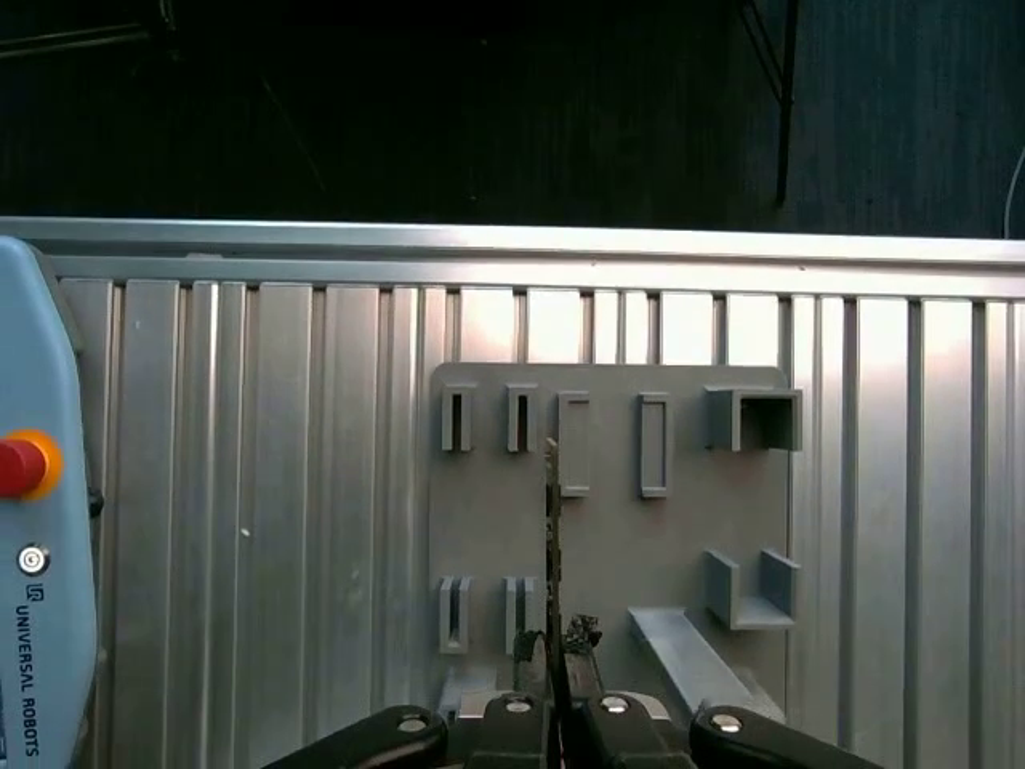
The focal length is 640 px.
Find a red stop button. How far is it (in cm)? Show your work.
Location: (26, 471)
Opposite edges: (23, 441), (23, 495)
Apparent size = 495 - 441 = 54 px
Real size ≈ 2.8 cm
Distance from the camera = focal length * real size / apparent size = 640 * 2.8 / 54 = 33.2 cm
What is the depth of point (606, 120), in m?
1.216
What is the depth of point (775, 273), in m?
0.378
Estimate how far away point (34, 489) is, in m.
0.328
